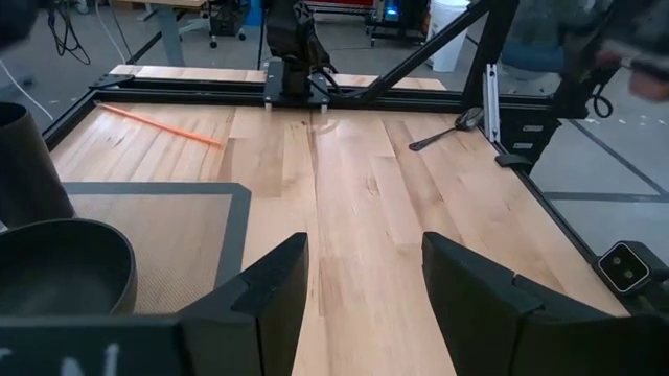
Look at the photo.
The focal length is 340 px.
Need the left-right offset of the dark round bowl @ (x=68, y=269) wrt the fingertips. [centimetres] 26.1 left
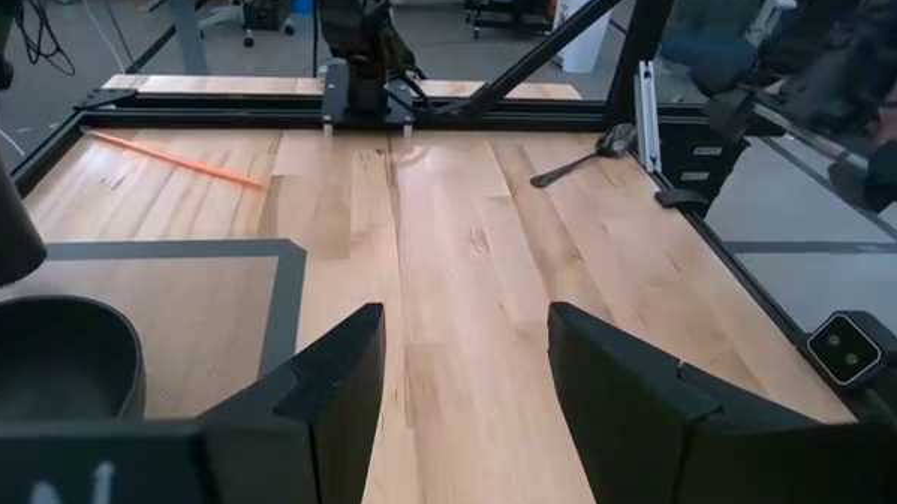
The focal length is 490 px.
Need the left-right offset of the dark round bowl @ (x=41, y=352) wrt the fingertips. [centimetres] 26.1 left
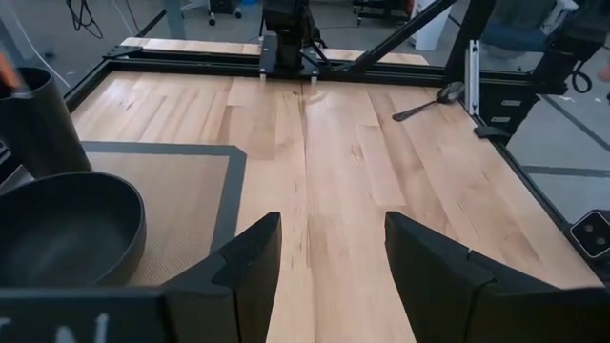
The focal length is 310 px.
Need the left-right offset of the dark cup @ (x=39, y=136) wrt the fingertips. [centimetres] 30.8 left
